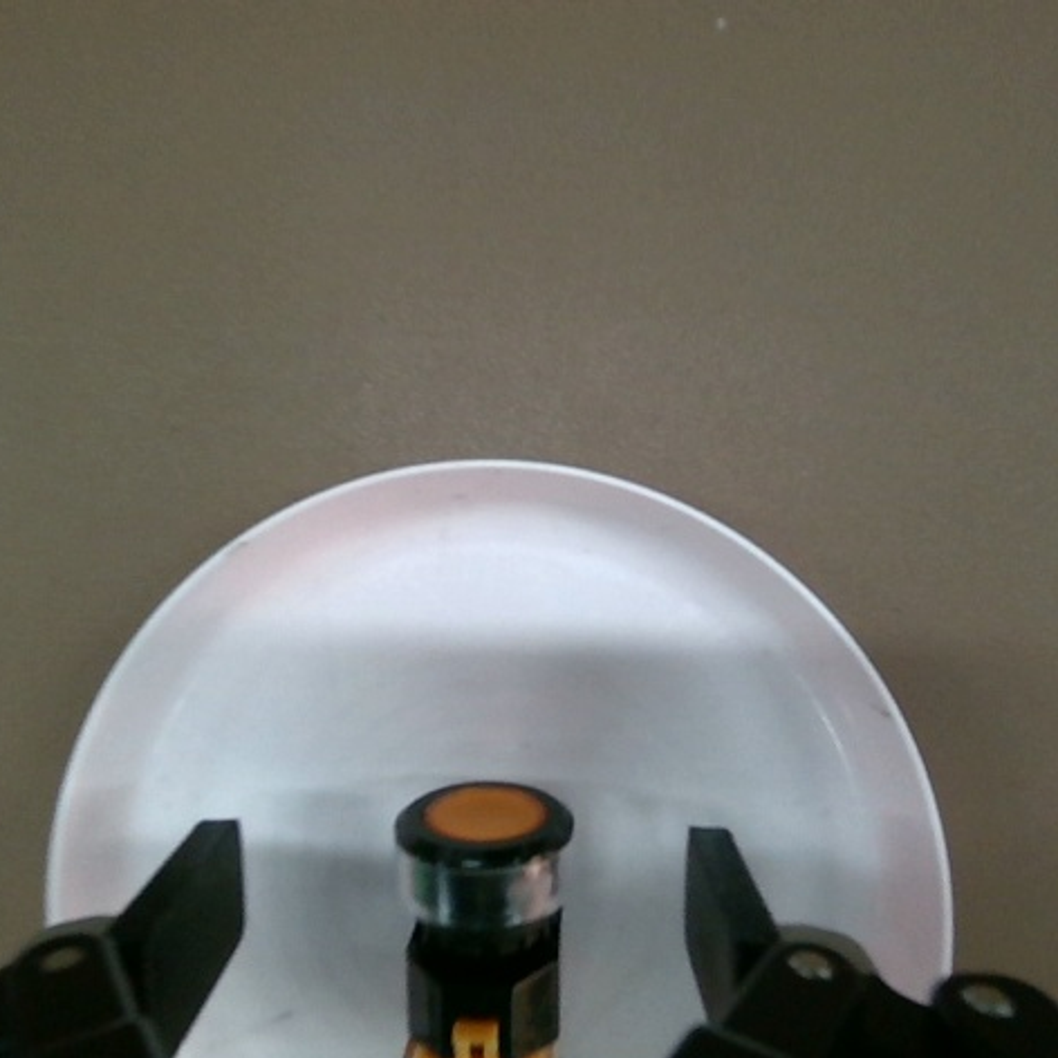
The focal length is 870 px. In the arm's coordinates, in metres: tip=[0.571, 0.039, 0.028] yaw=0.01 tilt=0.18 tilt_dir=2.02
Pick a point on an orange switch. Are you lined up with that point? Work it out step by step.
Orange switch: at (483, 861)
Spot straight below the gripper: (470, 857)
Offset right in the image ≈ 0.003 m
Offset up in the image ≈ 0.000 m
Image right, in the arm's axes = (cos(yaw), sin(yaw)) = (cos(0.01), sin(0.01)) = (1.000, 0.010)
Image up, in the arm's axes = (-sin(yaw), cos(yaw)) = (-0.010, 1.000)
Move = offset right × image right + offset up × image up = 0.003 × (1.000, 0.010) + 0.000 × (-0.010, 1.000) = (0.003, 0.000) m
Goal = tip + move = (0.571, 0.039) + (0.003, 0.000) = (0.574, 0.039) m
Length of the move = √(0.003² + 0.000²) = 0.003 m
Lined up (within 0.02 m)? 0.003 < 0.02, so yes
